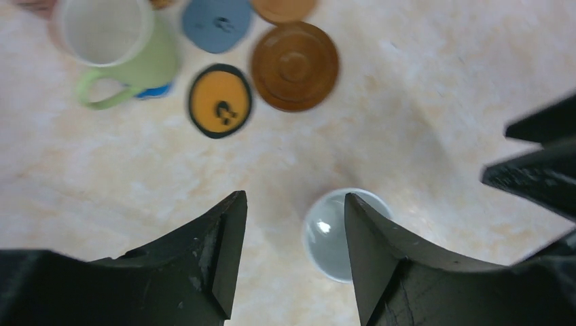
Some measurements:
Prompt: If the robot's rightward approach in the camera view was meant to end in line with the pale green cup, which error did it make, stopped short or overshot?
Response: overshot

Prompt: Would the centre of the photo get closer to the pale green cup if the pale green cup were nudged slightly leftward?
Response: no

